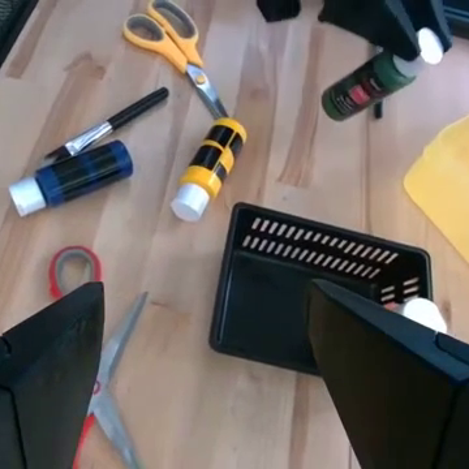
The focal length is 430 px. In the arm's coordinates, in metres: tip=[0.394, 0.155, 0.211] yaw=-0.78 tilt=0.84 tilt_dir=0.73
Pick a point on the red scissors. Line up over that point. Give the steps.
Red scissors: at (112, 353)
Going straight down, the gripper lands at: (168, 399)
Offset right in the image ≈ -0.042 m
Offset up in the image ≈ 0.031 m
Image right, in the arm's axes = (cos(yaw), sin(yaw)) = (cos(-0.78), sin(-0.78)) = (0.711, -0.703)
Image up, in the arm's axes = (-sin(yaw), cos(yaw)) = (0.703, 0.711)
Move = offset right · image right + offset up · image up = -0.042 · (0.711, -0.703) + 0.031 · (0.703, 0.711) = (-0.008, 0.052) m
Target = tip + move = (0.394, 0.155) + (-0.008, 0.052) = (0.386, 0.207) m
Distance to move = √((-0.008)² + 0.052²) = 0.053 m
Lined up to begin with (within 0.02 m)? 0.053 ≥ 0.02, so no
